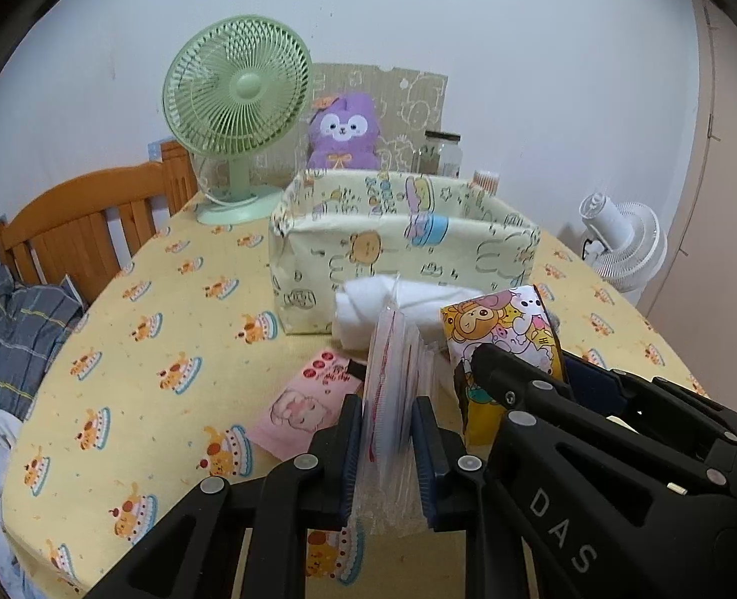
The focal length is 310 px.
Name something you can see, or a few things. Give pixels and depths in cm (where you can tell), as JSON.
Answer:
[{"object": "wooden chair", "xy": [85, 223]}, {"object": "green desk fan", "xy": [237, 98], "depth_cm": 30.6}, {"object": "purple plush", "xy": [342, 136], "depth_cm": 52.7}, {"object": "pink packet", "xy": [305, 404], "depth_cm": 17.6}]

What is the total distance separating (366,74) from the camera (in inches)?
20.95

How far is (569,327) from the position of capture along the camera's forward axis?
10.57 inches

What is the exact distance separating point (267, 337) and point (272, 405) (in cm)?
7.6

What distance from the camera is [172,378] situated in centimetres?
19.3

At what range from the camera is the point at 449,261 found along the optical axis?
21.0 centimetres

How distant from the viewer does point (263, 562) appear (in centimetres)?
3.8

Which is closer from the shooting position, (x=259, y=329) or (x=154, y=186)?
(x=259, y=329)

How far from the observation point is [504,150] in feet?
2.149

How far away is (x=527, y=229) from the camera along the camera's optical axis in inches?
8.03

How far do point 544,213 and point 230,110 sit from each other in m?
0.820

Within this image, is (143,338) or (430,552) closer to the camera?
(430,552)

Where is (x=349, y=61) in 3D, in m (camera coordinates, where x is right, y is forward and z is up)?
(-0.046, 0.510, 0.507)

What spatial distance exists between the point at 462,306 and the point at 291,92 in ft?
1.331

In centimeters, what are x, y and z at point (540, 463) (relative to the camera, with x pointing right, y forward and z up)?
(3.3, 4.7, -3.1)

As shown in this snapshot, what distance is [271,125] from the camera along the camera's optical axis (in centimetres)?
37.7

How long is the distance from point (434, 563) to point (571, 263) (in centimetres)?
45.6

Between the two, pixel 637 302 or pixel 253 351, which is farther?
pixel 637 302
